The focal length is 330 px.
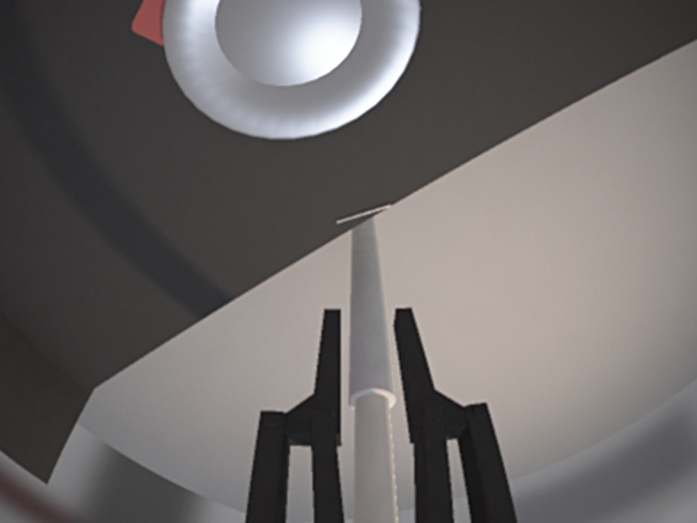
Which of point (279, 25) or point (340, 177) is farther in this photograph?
point (340, 177)

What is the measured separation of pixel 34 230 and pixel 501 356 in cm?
204.5

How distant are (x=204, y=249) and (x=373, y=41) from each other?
33.7 centimetres

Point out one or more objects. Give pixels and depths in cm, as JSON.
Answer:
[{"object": "plate", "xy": [288, 60], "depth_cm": 29.3}]

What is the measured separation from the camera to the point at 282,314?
153.5 cm

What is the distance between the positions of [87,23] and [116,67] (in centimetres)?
8.6

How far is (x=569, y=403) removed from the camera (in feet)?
6.829

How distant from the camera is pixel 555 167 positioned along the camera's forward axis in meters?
1.107

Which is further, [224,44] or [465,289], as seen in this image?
[465,289]

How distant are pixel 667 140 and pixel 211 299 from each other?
190.3cm

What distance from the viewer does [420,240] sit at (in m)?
1.305

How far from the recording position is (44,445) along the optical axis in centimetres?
49.3

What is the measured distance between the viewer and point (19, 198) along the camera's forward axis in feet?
1.211

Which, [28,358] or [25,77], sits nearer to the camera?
[25,77]

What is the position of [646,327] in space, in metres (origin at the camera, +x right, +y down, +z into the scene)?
(2.125, 0.468, 1.635)

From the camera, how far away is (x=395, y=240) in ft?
4.288

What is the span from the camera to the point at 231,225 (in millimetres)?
405

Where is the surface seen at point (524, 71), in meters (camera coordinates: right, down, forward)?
(0.199, -0.212, 0.291)
